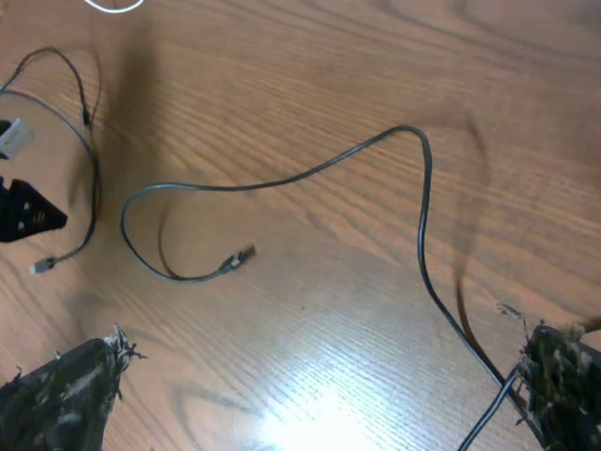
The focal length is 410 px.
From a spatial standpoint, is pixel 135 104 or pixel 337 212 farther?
pixel 135 104

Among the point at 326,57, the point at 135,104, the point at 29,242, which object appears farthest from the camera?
the point at 29,242

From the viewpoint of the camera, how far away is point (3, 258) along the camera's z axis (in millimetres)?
609

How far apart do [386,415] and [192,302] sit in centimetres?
22.7

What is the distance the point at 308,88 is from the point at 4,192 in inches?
12.89

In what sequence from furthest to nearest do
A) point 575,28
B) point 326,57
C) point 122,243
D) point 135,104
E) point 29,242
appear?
1. point 29,242
2. point 135,104
3. point 122,243
4. point 326,57
5. point 575,28

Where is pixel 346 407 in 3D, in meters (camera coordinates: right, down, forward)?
(0.039, 0.156, 0.347)

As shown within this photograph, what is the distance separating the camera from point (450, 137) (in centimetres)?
34.8

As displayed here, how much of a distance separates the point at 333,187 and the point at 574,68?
0.218 m

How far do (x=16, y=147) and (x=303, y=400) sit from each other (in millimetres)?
396

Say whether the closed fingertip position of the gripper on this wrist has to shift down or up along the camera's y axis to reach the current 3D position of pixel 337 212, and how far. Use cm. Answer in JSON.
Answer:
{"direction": "up", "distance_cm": 4.7}

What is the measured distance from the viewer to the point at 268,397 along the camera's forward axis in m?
0.380

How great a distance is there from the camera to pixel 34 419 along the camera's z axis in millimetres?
70

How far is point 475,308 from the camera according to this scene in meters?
0.315

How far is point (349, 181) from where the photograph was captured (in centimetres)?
38.2

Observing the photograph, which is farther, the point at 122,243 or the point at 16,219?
the point at 122,243

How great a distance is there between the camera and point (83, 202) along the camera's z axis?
550mm

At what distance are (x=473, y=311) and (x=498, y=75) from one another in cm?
19.8

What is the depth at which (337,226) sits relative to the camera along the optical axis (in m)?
0.380

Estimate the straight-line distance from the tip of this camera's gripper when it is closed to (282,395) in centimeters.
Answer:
30.6

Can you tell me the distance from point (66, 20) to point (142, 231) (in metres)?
0.413

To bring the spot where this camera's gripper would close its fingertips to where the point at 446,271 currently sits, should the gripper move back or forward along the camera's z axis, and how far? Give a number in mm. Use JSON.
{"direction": "forward", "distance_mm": 235}

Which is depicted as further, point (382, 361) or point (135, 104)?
point (135, 104)

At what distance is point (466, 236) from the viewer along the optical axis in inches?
12.90

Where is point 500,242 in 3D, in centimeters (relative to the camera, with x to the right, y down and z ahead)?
(15.8, 1.3, 31.6)

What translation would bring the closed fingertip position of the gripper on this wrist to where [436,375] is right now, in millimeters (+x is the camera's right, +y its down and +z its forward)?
(106, 85, 225)

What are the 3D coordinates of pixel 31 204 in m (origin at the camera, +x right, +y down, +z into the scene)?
(-0.287, -0.022, 0.438)
